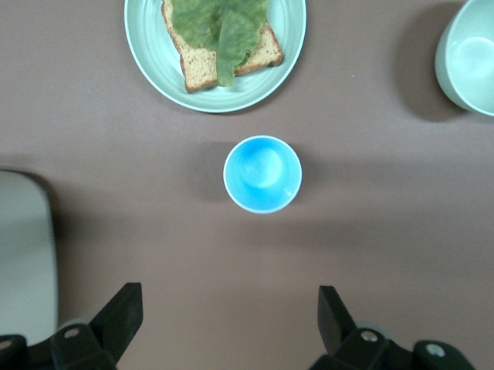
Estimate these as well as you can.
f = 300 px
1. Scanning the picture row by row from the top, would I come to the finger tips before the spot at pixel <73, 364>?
Yes.
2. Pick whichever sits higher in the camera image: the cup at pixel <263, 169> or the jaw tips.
In the camera image, the cup at pixel <263, 169> appears higher than the jaw tips.
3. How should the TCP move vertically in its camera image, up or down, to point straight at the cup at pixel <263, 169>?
The answer is up.
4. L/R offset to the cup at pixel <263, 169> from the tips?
0.028 m right, approximately.
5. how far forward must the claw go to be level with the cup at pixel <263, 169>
Approx. 0.217 m.
